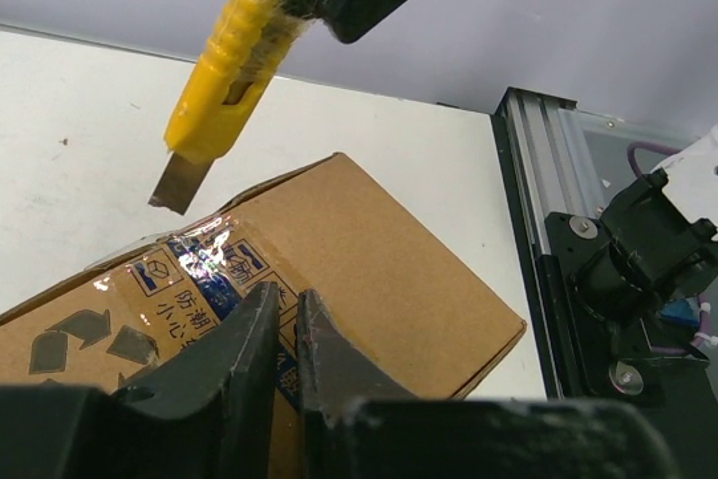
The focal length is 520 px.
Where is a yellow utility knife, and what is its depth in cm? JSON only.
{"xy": [251, 37], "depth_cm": 11.5}
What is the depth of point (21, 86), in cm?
53.7
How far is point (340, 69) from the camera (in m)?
0.664
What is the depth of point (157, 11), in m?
0.630
